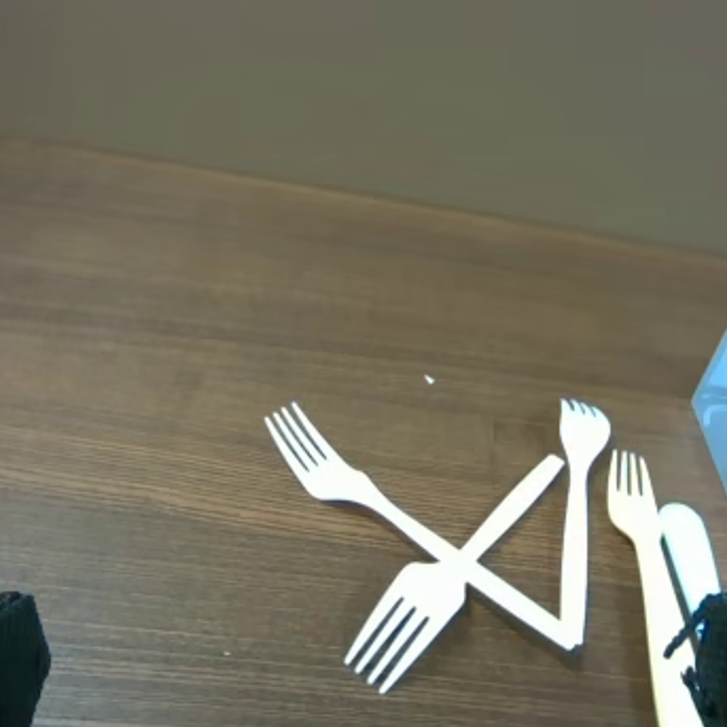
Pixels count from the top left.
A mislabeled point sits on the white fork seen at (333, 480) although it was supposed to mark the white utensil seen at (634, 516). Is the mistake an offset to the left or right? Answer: left
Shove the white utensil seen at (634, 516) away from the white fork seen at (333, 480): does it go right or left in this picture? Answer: right
